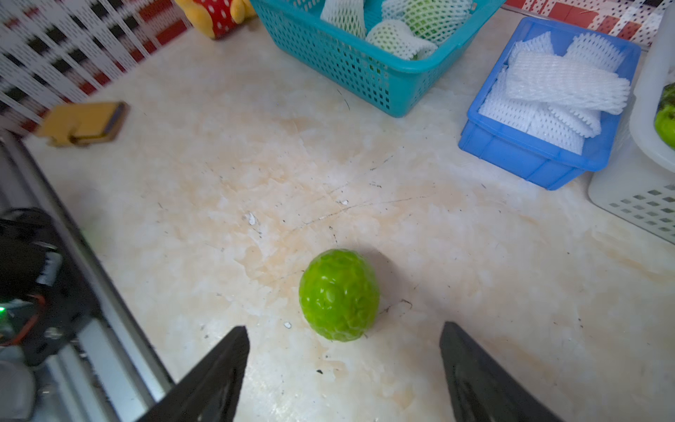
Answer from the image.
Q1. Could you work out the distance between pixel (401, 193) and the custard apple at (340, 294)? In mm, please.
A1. 151 mm

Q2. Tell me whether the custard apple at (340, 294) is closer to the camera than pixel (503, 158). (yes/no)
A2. yes

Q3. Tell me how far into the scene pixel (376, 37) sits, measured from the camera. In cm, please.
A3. 30.1 cm

